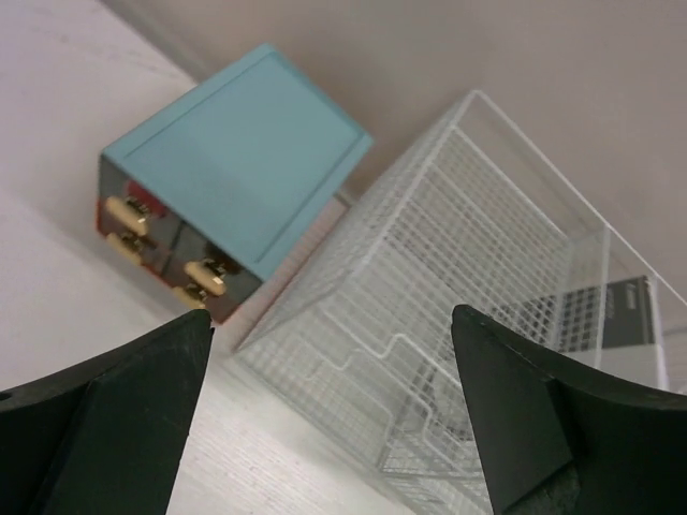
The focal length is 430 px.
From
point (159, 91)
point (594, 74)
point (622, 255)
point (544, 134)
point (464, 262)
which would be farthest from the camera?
point (464, 262)

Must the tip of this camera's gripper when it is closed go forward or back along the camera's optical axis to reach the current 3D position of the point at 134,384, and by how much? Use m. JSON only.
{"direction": "back", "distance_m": 0.055}

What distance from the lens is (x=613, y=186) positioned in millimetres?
456

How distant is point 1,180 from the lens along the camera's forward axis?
0.41 m

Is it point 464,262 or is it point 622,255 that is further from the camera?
point 464,262

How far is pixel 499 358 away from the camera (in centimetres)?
10.2

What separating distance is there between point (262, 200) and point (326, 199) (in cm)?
6.6

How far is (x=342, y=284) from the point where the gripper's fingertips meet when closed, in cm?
12.1

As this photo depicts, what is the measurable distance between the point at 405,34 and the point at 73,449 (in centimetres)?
47.0

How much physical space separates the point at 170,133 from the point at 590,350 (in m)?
0.46

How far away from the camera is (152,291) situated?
0.44 m

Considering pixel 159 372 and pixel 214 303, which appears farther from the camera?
pixel 214 303

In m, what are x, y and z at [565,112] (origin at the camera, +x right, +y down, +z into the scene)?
(0.222, -0.150, 0.425)

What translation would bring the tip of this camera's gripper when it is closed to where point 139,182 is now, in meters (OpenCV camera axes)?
(-0.154, -0.079, 0.176)

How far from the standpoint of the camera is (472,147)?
49.0cm

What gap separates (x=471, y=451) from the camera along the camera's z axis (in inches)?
21.57

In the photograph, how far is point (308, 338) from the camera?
50.8cm

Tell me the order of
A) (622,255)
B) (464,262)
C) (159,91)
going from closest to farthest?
1. (622,255)
2. (159,91)
3. (464,262)

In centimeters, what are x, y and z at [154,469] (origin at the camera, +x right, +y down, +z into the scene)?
(-4.7, 5.1, 10.3)

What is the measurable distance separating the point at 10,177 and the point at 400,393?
49.2 centimetres

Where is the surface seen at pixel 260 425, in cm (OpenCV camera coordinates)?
(-9.0, 17.3, 44.4)

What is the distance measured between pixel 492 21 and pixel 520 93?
7.7cm

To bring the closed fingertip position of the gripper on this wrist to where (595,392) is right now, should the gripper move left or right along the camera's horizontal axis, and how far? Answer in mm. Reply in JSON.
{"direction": "right", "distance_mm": 48}

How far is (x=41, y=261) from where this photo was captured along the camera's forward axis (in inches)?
15.74

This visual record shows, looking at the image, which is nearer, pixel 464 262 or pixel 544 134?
pixel 544 134

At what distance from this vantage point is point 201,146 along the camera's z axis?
365 mm

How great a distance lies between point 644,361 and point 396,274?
1.010 feet
